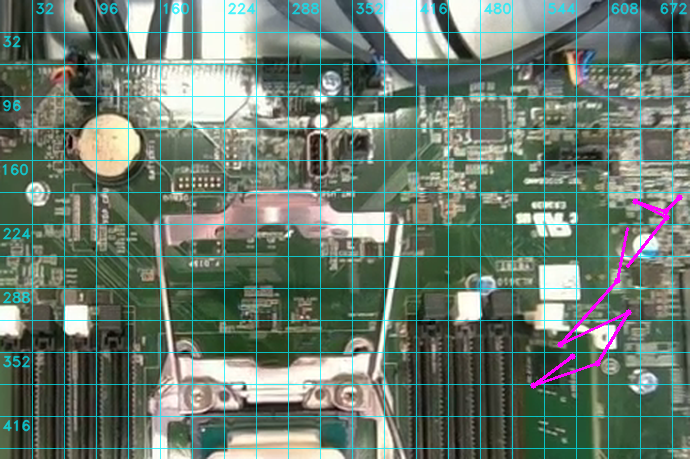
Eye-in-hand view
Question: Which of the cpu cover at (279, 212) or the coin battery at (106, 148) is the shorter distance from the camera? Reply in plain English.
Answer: Pretty sure it's the cpu cover.

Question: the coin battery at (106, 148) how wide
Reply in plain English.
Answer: Around 22 millimeters, I'd say.

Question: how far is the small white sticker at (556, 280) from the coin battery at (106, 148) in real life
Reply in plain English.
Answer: Close to 151 millimeters.

